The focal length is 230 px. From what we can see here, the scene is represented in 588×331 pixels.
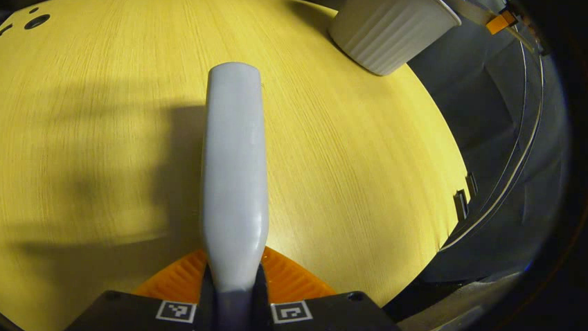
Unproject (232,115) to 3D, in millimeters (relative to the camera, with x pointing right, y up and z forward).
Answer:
(-35, 33, 121)

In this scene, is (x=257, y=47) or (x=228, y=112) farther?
(x=257, y=47)

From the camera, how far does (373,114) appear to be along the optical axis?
33.1 cm

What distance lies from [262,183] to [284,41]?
0.946ft

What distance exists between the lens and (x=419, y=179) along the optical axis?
34.3cm

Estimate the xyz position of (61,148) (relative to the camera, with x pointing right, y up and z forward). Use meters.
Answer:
(-0.187, 0.011, 0.106)

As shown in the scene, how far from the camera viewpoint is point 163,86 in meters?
0.173

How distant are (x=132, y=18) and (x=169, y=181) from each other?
0.893 feet

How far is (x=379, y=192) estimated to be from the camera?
274 mm

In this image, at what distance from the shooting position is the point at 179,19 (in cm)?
21.4

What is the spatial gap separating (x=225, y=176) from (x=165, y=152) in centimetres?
8.8

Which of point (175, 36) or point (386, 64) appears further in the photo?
point (386, 64)

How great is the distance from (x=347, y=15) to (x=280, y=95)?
26.6 centimetres

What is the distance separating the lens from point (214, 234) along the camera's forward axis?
0.335 feet

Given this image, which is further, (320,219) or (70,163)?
(320,219)

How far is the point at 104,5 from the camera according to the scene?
157mm

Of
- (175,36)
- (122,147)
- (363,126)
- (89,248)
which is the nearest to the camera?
(89,248)

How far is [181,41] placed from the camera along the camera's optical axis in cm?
20.2

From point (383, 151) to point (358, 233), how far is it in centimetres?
14.1

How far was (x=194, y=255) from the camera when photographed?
0.120 meters

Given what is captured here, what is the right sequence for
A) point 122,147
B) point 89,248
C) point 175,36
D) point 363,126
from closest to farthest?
point 89,248
point 122,147
point 175,36
point 363,126

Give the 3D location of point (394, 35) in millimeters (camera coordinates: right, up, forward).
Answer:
(195, 240, 296)

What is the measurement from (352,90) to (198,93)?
0.778 ft
